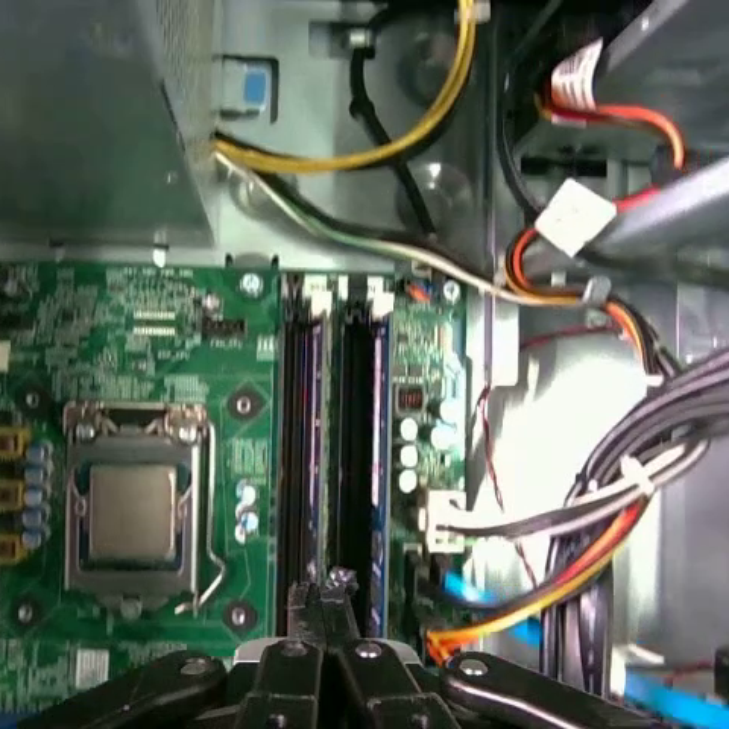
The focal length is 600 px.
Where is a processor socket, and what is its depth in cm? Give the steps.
Location: (134, 511)
Edges: (139, 404), (139, 597)
Apparent span = 597 - 404 = 193 px
True span: about 6.7 cm
Distance = focal length * true span / apparent span = 600 * 6.7 / 193 = 20.8 cm
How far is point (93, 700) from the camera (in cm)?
8.5
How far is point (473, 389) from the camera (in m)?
0.23
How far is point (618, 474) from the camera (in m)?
0.17
